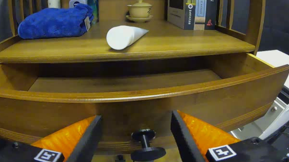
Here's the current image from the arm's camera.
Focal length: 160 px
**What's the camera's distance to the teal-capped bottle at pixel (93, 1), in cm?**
Approx. 42.3 cm.

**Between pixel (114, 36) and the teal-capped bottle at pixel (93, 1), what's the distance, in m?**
Approx. 0.320 m.

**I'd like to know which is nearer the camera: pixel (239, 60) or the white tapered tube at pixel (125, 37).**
The white tapered tube at pixel (125, 37).

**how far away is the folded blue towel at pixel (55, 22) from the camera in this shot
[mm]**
Approx. 280 mm.

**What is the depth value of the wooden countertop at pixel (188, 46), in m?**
Approx. 0.272 m.

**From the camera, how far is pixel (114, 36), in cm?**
Approx. 21.9 cm.

